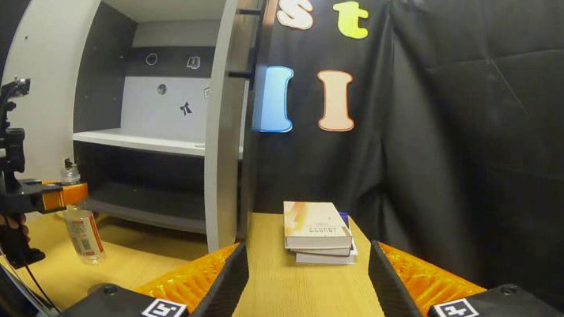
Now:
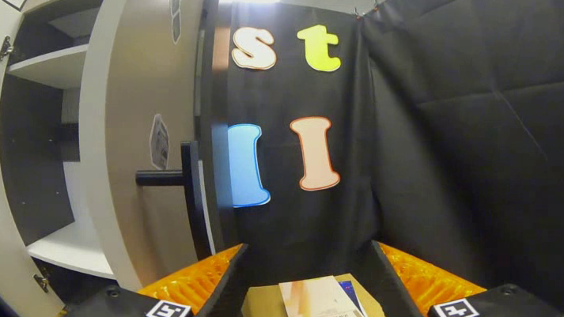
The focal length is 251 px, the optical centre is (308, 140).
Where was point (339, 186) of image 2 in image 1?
[353, 133]
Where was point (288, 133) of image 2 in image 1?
[315, 80]
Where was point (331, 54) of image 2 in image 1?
[361, 25]
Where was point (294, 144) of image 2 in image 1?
[319, 89]
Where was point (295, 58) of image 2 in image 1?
[329, 24]
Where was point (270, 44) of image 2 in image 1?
[309, 11]
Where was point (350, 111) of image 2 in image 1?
[372, 74]
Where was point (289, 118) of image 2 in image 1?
[317, 69]
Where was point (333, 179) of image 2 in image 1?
[348, 124]
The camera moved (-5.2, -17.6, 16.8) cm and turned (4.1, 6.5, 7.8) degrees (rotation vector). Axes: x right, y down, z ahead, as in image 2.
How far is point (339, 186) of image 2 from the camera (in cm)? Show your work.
Same point in image 1: (353, 133)
Lens distortion: too large to triangulate
Depth ≈ 97.3 cm
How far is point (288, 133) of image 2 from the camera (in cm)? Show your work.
Same point in image 1: (315, 80)
Lens distortion: too large to triangulate
Depth ≈ 90.2 cm
